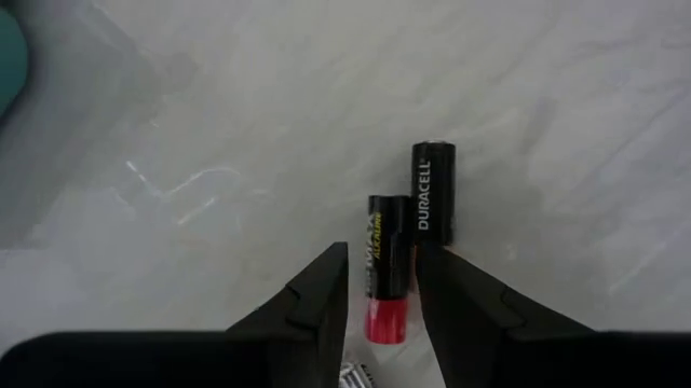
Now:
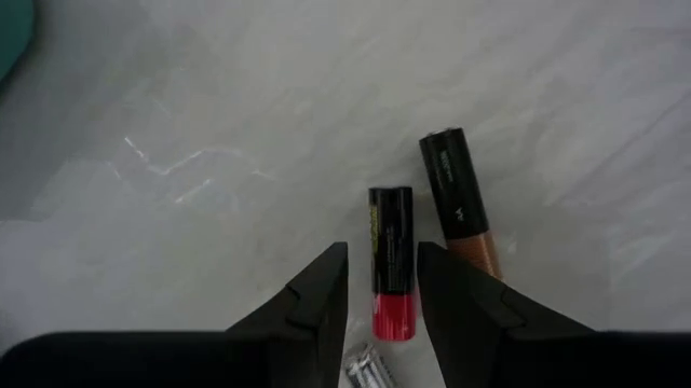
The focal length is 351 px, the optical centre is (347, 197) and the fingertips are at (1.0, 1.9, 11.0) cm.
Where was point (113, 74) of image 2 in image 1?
[110, 104]
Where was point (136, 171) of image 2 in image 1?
[138, 195]
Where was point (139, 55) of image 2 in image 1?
[134, 85]
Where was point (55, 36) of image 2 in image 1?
[51, 72]
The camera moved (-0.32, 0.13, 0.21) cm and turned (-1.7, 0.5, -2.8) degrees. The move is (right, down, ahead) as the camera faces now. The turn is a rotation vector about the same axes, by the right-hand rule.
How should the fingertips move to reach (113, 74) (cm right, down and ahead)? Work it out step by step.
In image 1: (110, 104)
Lens distortion: small
Without the rotation = (110, 104) rotated by (1.7, -0.5, 2.8) degrees = (109, 80)
Disparity in y = 80 - 74 = 6 px, too small to triangulate
Depth ~ 13.1 cm
Right of the camera ~ -8.9 cm
Down from the camera ~ -4.6 cm
Offset = (right, down, depth) - fingertips = (-8.9, -4.6, 13.1) - (1.0, 1.9, 11.0) = (-9.9, -6.5, 2.1) cm
Would the fingertips close on that exact spot? no
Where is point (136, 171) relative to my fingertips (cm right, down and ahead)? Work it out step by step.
In image 1: (138, 195)
Lens distortion: small
Without the rotation = (138, 195) rotated by (1.7, -0.5, 2.8) degrees = (134, 174)
Disparity in y = 174 - 171 = 3 px, too small to triangulate
Depth ~ 13.1 cm
Right of the camera = (x - centre x) * depth / focal length = (136 - 347) * 13.1 / 351 = -7.9 cm
Down from the camera = (y - centre y) * depth / focal length = (171 - 197) * 13.1 / 351 = -1.0 cm
Offset = (right, down, depth) - fingertips = (-7.9, -1.0, 13.1) - (1.0, 1.9, 11.0) = (-8.9, -2.9, 2.1) cm
Would the fingertips close on that exact spot? no
